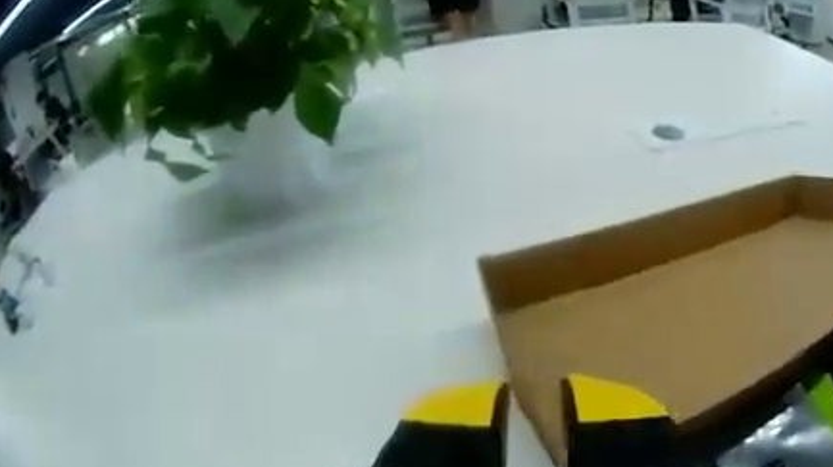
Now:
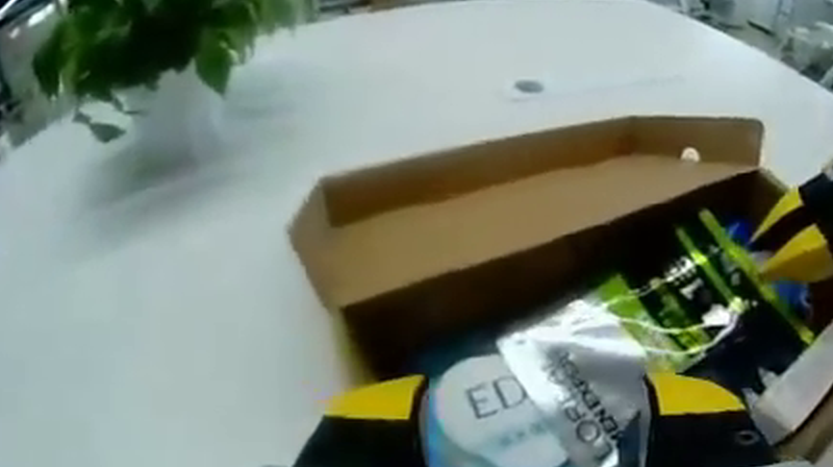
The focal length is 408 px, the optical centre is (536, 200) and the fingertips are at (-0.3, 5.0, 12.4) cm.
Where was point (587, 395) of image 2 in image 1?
out of view
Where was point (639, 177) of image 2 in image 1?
[812, 248]
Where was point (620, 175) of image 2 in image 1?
[791, 244]
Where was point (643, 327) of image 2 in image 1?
out of view
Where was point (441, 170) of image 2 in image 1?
[619, 247]
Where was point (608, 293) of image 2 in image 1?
[820, 393]
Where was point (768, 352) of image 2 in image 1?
out of view
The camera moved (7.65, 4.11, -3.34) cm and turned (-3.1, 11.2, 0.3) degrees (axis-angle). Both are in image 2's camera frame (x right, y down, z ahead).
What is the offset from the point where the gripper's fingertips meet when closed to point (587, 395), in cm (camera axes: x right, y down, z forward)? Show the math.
In image 1: out of view, so can't triangulate
Depth ~ 19.0 cm
Right of the camera ~ 2.6 cm
Down from the camera ~ 10.0 cm
Offset = (right, down, depth) - fingertips = (2.6, 10.0, 19.0) - (-0.3, 5.0, 12.4) = (2.9, 5.0, 6.6) cm
Between the fingers? no
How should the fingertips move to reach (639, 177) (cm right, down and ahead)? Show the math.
In image 1: (812, 248)
Lens distortion: too large to triangulate
Depth ~ 30.3 cm
Right of the camera ~ 7.9 cm
Down from the camera ~ -1.7 cm
Offset = (right, down, depth) - fingertips = (7.9, -1.7, 30.3) - (-0.3, 5.0, 12.4) = (8.2, -6.7, 17.9) cm
Between the fingers? no
